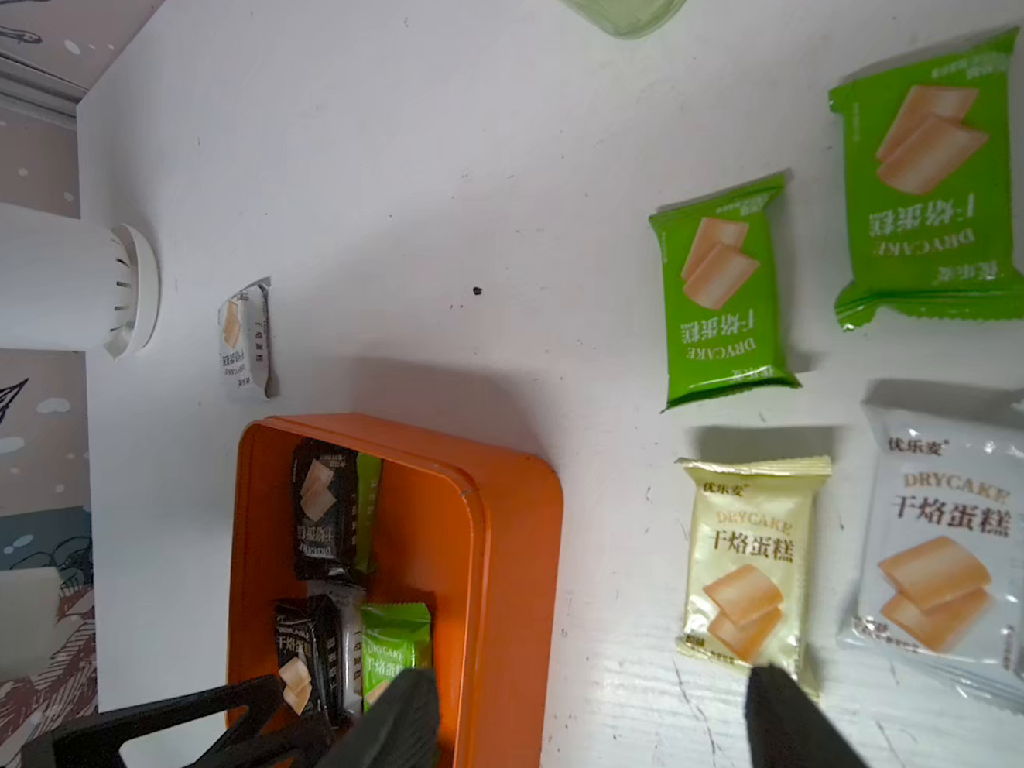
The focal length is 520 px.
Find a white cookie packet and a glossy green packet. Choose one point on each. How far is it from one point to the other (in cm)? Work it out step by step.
White cookie packet: pixel (968, 444), depth ≈ 15.8 cm
Glossy green packet: pixel (927, 163), depth ≈ 16.5 cm
Difference across the image ≈ 8.3 cm
Depth difference = 16.5 − 15.8 = 0.7 cm
Total distance = √(difference across the image² + depth difference²) = √(8.3² + 0.7²) = 8.3 cm
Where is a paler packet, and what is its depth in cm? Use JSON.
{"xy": [751, 502], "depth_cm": 19.2}
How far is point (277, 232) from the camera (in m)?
0.38
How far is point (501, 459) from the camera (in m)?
0.24
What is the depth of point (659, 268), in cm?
22.7
